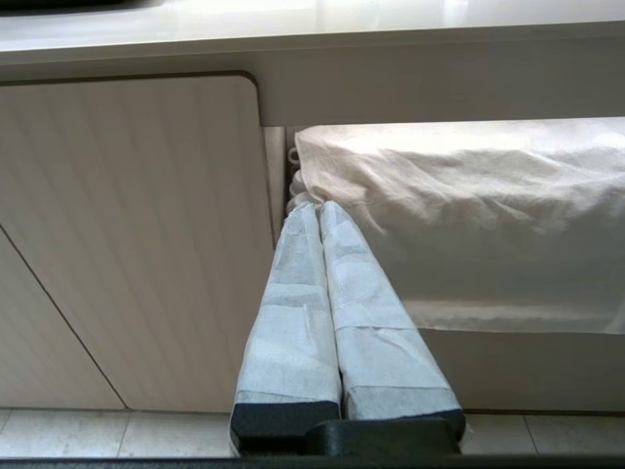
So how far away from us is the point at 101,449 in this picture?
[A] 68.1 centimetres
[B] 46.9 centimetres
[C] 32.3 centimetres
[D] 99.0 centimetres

[D]

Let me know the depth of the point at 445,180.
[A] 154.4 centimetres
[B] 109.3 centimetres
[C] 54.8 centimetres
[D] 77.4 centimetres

[D]

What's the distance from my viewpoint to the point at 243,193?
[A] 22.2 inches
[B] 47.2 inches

[A]

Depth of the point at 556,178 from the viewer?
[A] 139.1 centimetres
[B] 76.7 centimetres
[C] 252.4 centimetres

[B]

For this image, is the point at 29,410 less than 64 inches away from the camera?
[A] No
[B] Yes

[B]

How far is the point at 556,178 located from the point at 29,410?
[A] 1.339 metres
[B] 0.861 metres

[A]

